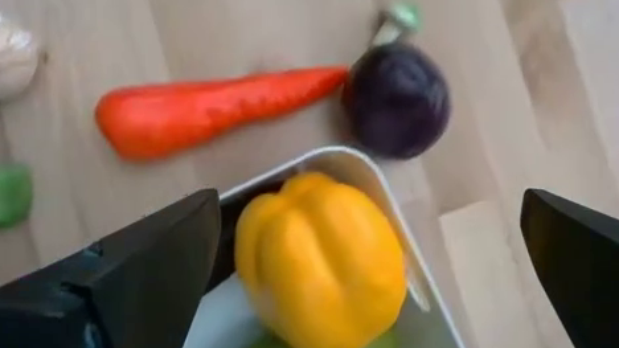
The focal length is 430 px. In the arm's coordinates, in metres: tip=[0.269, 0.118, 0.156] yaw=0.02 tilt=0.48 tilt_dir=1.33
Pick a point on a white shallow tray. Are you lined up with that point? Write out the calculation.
White shallow tray: pixel (427, 336)
Going straight down, the gripper lands at: (336, 199)
Gap right in the image ≈ 0.054 m
Gap up in the image ≈ -0.074 m
Image right, in the arm's axes = (cos(yaw), sin(yaw)) = (cos(0.02), sin(0.02)) = (1.000, 0.020)
Image up, in the arm's axes = (-sin(yaw), cos(yaw)) = (-0.020, 1.000)
Move = gap right × image right + gap up × image up = 0.054 × (1.000, 0.020) + (-0.074) × (-0.020, 1.000) = (0.055, -0.073) m
Goal = tip + move = (0.269, 0.118) + (0.055, -0.073) = (0.324, 0.045) m
Distance to move = √(0.055² + (-0.073)²) = 0.091 m
Lined up (within 0.02 m)? 0.091 ≥ 0.02, so no
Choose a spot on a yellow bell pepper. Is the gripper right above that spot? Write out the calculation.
Yellow bell pepper: pixel (319, 266)
Going straight down, the gripper lands at: (336, 199)
Gap right in the image ≈ -0.009 m
Gap up in the image ≈ -0.027 m
Image right, in the arm's axes = (cos(yaw), sin(yaw)) = (cos(0.02), sin(0.02)) = (1.000, 0.020)
Image up, in the arm's axes = (-sin(yaw), cos(yaw)) = (-0.020, 1.000)
Move = gap right × image right + gap up × image up = -0.009 × (1.000, 0.020) + (-0.027) × (-0.020, 1.000) = (-0.008, -0.027) m
Goal = tip + move = (0.269, 0.118) + (-0.008, -0.027) = (0.261, 0.091) m
Distance to move = √((-0.008)² + (-0.027)²) = 0.028 m
Lined up (within 0.02 m)? 0.028 ≥ 0.02, so no
